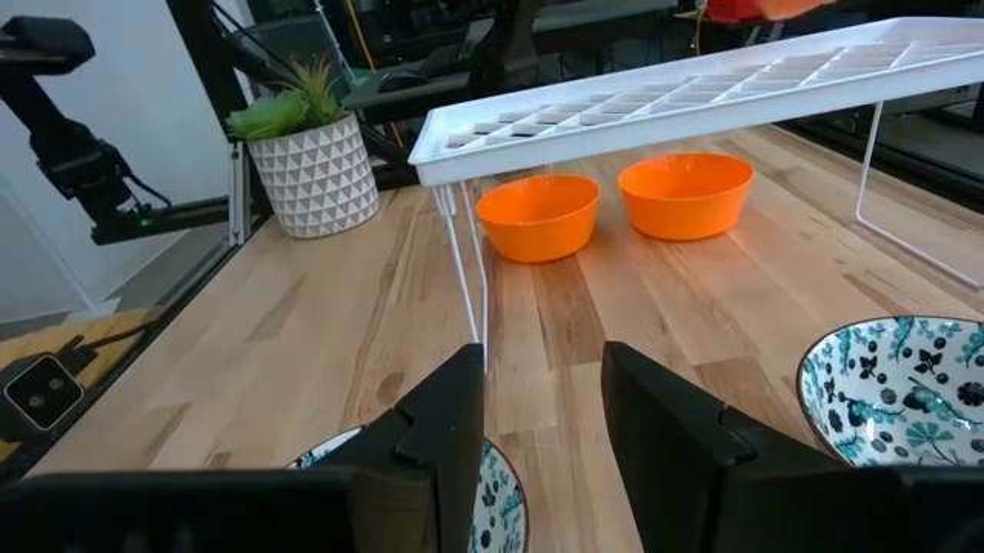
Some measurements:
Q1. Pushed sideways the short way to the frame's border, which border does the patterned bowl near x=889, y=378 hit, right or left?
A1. Right

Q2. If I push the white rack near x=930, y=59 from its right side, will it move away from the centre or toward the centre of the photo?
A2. Toward the centre

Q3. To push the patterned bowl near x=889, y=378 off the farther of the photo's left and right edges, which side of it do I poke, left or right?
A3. Right

